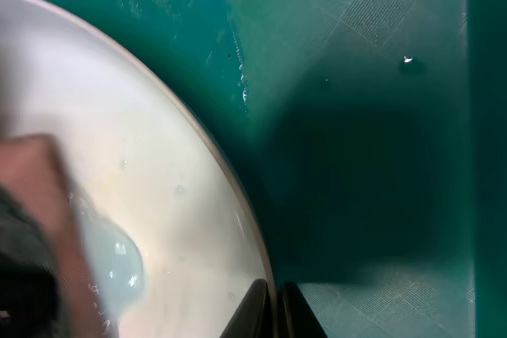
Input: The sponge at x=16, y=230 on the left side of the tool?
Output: Yes
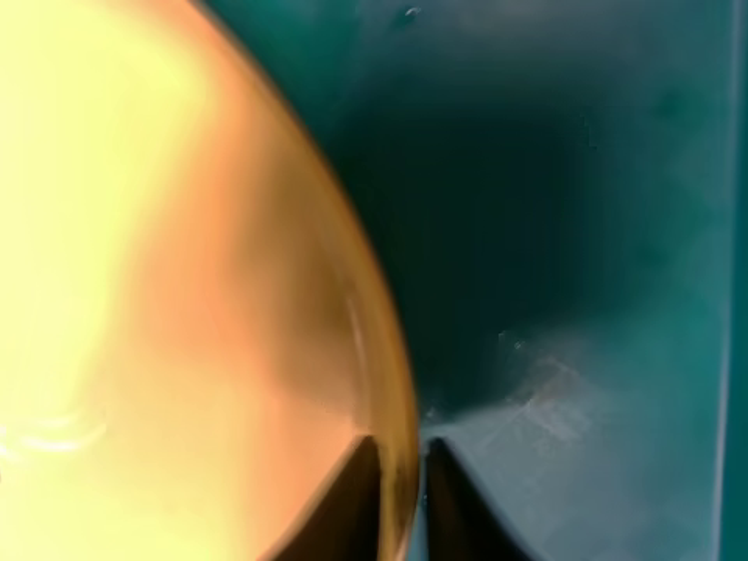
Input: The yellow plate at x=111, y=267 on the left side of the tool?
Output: Yes
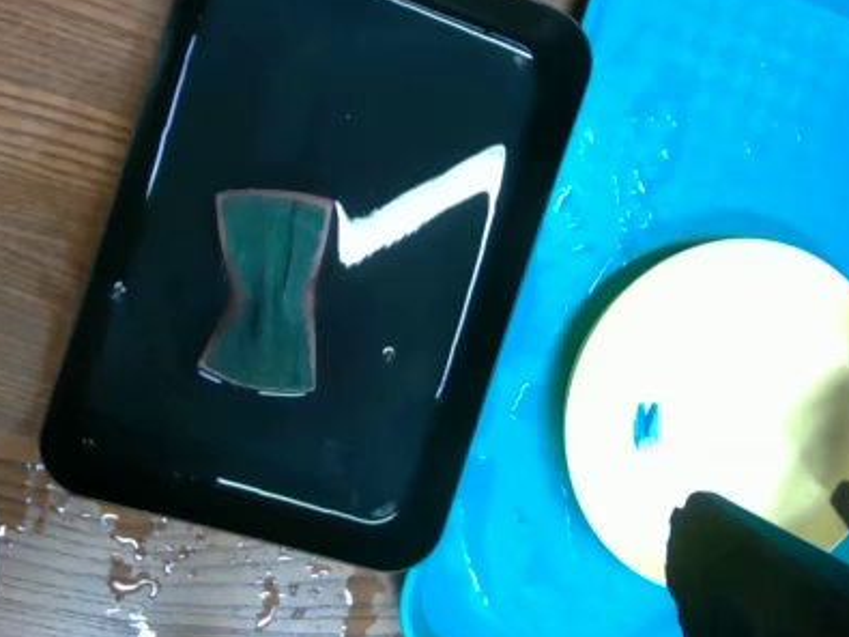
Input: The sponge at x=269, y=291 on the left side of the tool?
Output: Yes
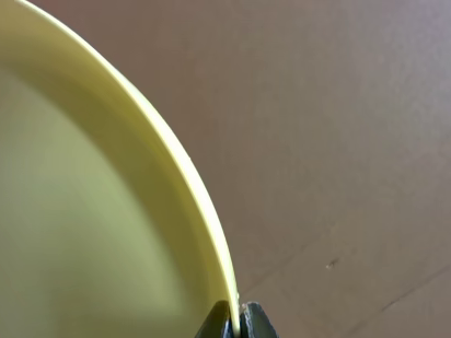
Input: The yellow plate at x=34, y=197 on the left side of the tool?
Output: Yes
